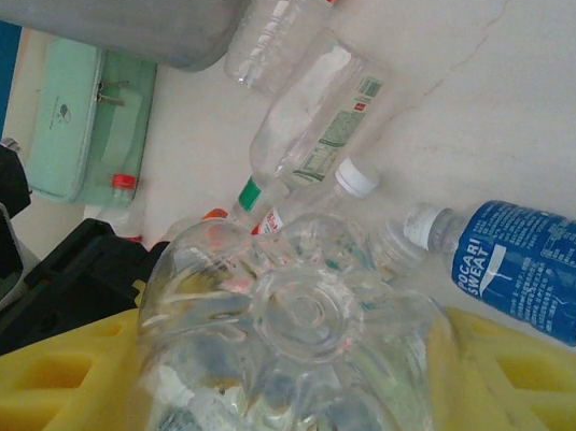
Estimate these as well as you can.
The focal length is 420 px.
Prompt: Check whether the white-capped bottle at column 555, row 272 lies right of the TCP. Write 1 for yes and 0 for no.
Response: 1

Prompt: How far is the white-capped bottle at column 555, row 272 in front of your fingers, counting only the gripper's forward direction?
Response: 4.0 inches in the pointing direction.

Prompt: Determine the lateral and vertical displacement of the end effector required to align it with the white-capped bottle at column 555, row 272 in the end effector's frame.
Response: Go 5.2 inches to the right and 2.5 inches down.

